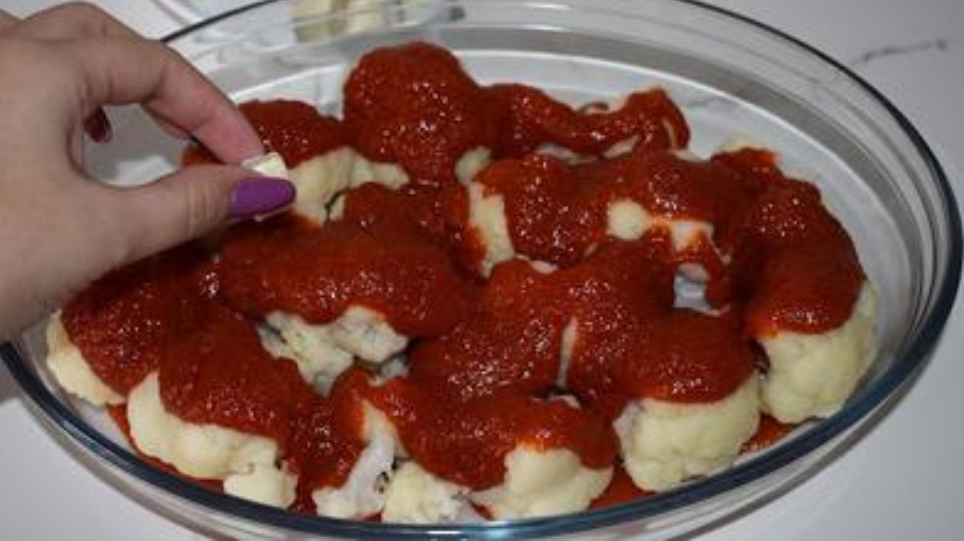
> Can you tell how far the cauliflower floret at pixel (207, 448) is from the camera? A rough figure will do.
553 mm.
